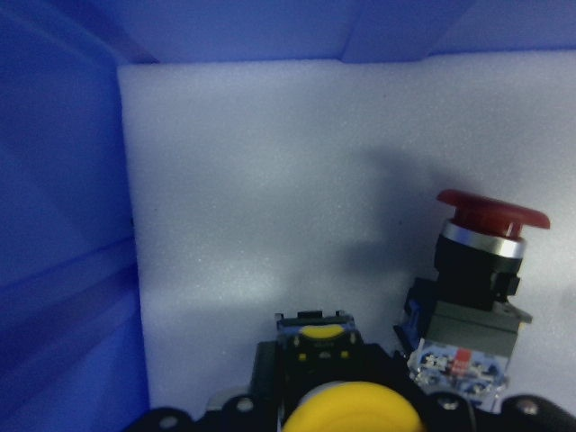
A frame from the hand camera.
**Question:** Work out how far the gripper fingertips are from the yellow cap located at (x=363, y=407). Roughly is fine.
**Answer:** around 6 cm

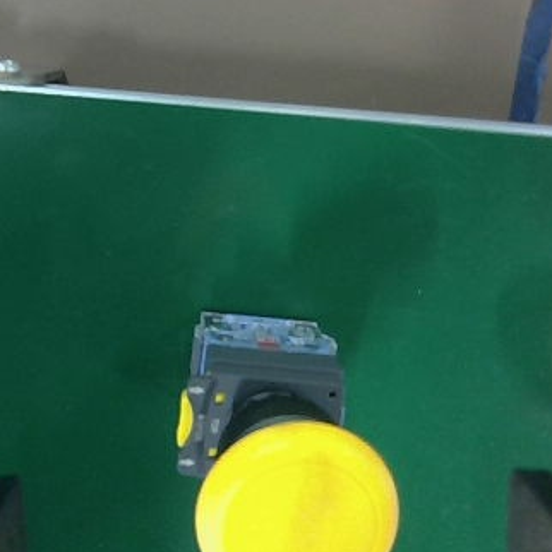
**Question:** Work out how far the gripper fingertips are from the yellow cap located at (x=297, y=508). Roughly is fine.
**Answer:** around 1 cm

